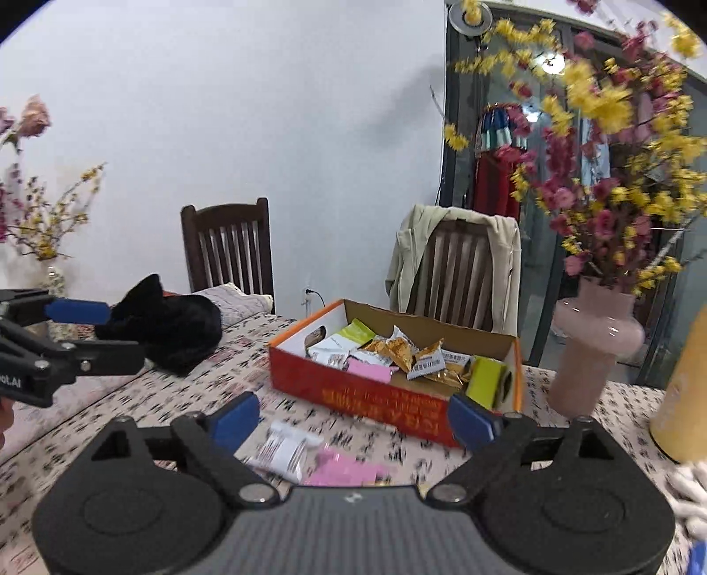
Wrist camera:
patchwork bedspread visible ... no
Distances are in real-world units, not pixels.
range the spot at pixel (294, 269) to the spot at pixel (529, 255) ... 1.39 metres
